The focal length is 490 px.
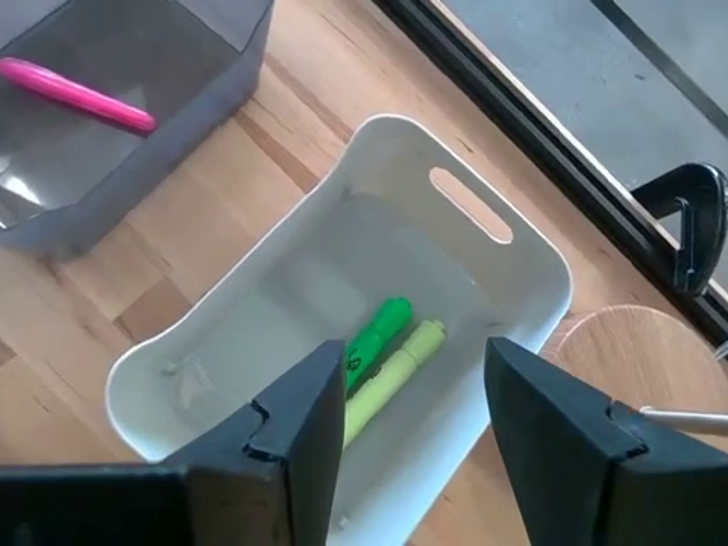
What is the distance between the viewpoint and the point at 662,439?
0.208 ft

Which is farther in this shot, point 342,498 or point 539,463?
point 342,498

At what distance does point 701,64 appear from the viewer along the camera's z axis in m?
1.595

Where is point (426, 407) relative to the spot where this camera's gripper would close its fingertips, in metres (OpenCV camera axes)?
(0.024, 0.060, 0.180)

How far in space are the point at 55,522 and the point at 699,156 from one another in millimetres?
1862

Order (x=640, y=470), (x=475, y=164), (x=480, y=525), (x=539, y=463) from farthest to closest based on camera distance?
(x=475, y=164)
(x=480, y=525)
(x=539, y=463)
(x=640, y=470)

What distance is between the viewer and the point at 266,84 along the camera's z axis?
326 millimetres

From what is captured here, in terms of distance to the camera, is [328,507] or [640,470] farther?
[328,507]

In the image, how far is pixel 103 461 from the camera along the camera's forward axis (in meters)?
0.259

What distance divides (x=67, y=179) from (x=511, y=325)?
270 mm

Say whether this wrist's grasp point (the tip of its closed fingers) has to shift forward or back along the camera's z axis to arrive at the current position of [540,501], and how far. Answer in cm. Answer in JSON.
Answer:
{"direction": "back", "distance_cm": 3.0}

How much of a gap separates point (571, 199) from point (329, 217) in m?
0.178

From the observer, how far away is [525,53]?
4.756 ft

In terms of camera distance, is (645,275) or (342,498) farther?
(645,275)

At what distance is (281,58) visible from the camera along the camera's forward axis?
1.088 ft

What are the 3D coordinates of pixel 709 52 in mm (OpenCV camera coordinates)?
(1165, -745, 1615)

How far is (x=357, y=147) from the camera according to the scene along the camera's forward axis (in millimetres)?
257

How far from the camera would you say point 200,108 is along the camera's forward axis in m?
0.265

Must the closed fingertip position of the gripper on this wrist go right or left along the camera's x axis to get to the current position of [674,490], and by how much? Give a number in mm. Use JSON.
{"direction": "right", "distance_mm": 18}

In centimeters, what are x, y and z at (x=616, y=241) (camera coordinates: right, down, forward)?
(18.2, -2.2, 34.9)

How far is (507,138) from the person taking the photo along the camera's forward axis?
0.355 meters

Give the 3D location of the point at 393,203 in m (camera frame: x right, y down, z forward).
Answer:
(0.019, -0.043, 0.309)

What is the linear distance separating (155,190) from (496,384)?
10.22 inches

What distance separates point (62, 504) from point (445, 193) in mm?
258

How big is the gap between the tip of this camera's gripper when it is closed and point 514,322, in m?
0.189

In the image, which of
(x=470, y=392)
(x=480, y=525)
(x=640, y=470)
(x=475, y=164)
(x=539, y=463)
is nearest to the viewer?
(x=640, y=470)
